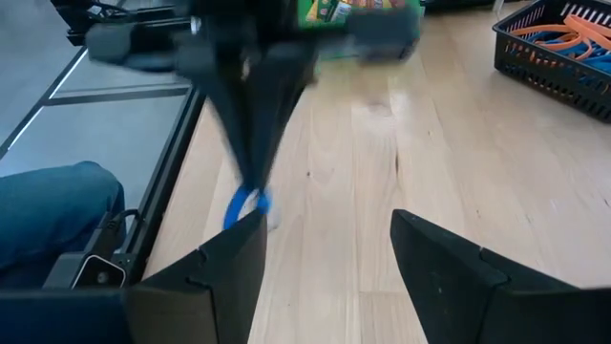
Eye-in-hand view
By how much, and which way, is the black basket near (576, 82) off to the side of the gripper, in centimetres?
right by 25.1 centimetres
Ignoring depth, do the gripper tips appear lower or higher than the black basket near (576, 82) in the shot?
lower
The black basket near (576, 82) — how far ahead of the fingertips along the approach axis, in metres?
approx. 0.212 metres
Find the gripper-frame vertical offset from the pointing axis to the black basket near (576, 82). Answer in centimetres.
up by 3.1 centimetres
